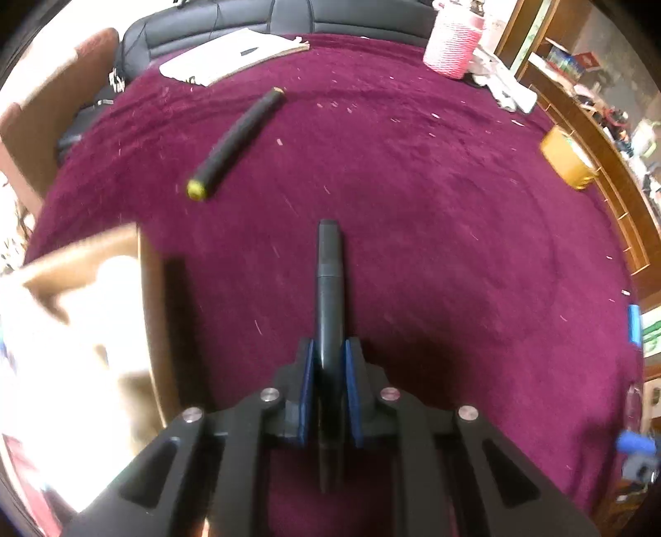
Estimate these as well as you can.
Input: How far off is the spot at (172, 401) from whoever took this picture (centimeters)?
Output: ~10 centimeters
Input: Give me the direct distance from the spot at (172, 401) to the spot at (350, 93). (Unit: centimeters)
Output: ~32 centimeters
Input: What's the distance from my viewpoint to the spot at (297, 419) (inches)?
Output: ~3 inches
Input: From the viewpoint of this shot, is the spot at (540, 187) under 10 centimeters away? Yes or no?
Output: No
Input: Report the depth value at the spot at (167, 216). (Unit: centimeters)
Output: ~15 centimeters
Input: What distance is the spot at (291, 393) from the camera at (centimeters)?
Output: ~8 centimeters
